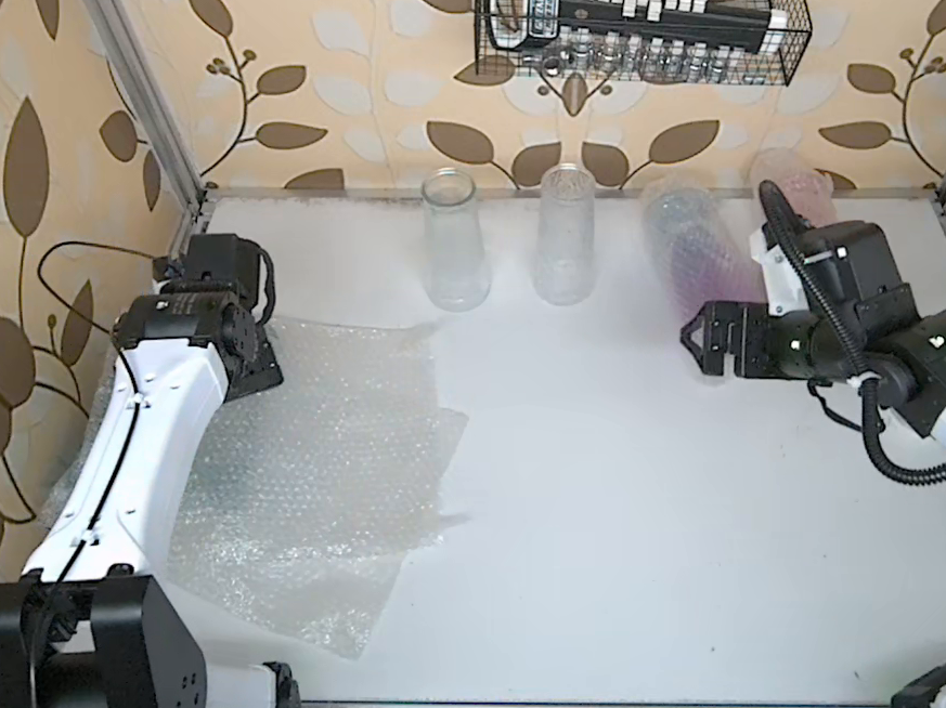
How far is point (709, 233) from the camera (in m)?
1.05
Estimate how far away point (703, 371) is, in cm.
70.1
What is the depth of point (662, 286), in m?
1.07
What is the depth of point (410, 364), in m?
1.03
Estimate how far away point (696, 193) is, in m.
1.10
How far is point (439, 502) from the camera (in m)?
0.91
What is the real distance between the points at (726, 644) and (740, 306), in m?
0.38
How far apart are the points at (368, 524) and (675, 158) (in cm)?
69.3
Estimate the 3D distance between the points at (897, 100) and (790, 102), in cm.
15.2
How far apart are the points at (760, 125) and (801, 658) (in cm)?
70.5
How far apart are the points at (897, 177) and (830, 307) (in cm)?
78.8
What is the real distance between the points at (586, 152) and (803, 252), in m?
0.65
